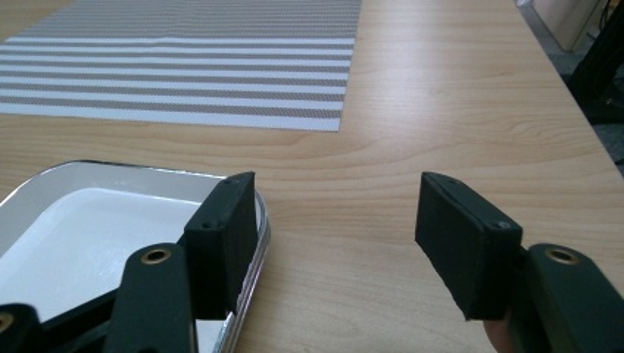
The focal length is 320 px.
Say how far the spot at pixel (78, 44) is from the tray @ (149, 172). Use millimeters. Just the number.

312

